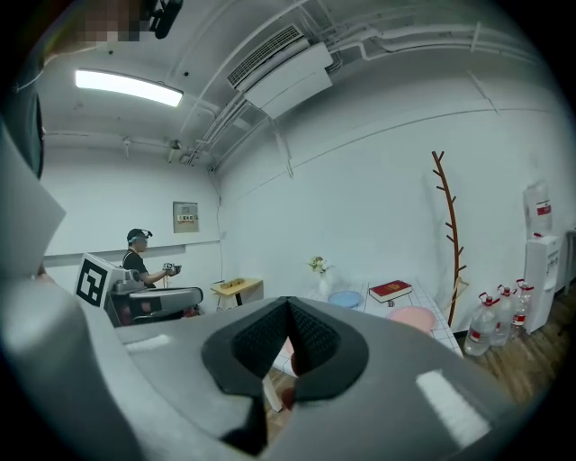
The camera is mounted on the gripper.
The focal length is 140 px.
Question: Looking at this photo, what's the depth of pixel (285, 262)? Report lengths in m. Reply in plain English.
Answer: Along the camera's viewing axis, pixel (285, 262) is 1.67 m out.

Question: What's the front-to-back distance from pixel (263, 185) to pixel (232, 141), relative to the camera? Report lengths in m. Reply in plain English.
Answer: Seen from the camera, pixel (232, 141) lies further off than pixel (263, 185) by about 0.30 m.

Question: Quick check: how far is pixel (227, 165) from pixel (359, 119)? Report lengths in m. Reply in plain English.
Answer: Pixel (227, 165) and pixel (359, 119) are 2.42 m apart.

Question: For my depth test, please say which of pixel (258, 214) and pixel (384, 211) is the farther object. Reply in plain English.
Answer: From the camera's viewpoint, the farther of pixel (258, 214) and pixel (384, 211) is pixel (258, 214).

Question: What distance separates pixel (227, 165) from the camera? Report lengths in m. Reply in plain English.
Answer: The estimated depth of pixel (227, 165) from the camera is 2.46 m.

